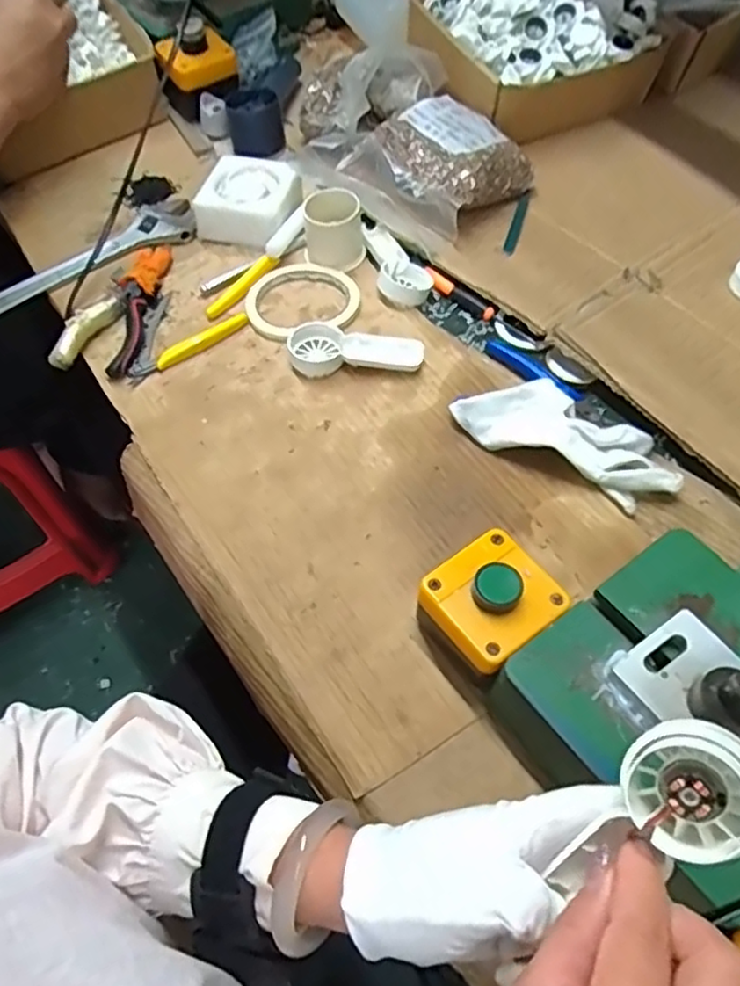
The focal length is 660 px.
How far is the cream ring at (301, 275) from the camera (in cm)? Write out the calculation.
Endpoints: (245, 313), (358, 286)
Real size ≈ 10.4 cm
Size in the image = √((358 − 245)² + (313 − 286)²) = 116 px
Distance from the camera = focal length × real size / size in the image = 660 × 10.4 / 116 = 59.2 cm
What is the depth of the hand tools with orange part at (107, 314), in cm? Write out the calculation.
Endpoints: (165, 246), (109, 376)
Real size ≈ 12.6 cm
Size in the image = √((165 − 109)² + (376 − 246)²) = 142 px
Distance from the camera = focal length × real size / size in the image = 660 × 12.6 / 142 = 58.6 cm
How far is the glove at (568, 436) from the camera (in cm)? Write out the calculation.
Endpoints: (460, 398), (674, 495)
Real size ≈ 17.5 cm
Size in the image = √((674 − 460)² + (495 − 398)²) = 235 px
Distance from the camera = focal length × real size / size in the image = 660 × 17.5 / 235 = 49.1 cm
